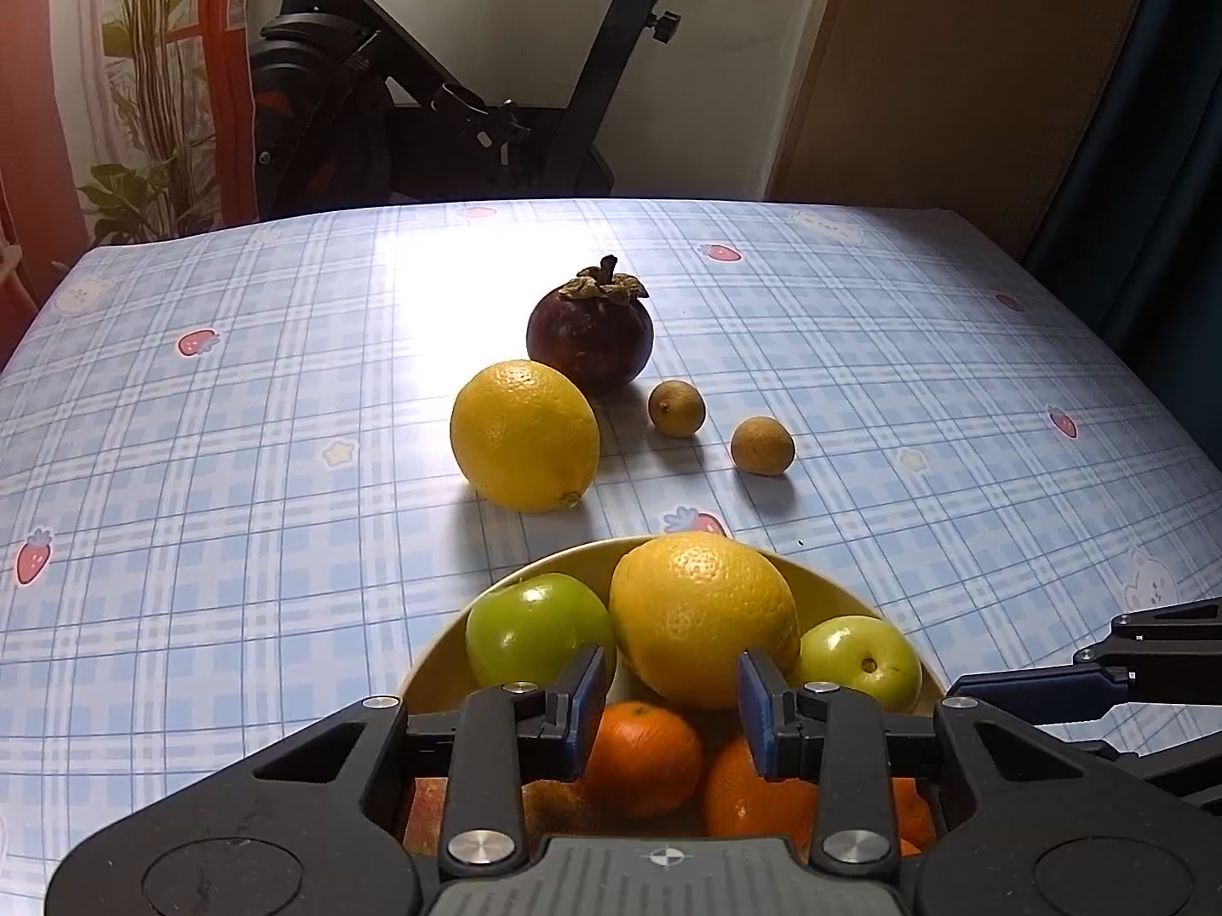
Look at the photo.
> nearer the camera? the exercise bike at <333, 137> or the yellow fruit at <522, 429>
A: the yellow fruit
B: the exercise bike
A
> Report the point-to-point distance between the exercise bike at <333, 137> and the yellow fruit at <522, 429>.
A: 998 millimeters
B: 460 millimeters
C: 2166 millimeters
A
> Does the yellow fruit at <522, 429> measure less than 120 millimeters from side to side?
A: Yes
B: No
A
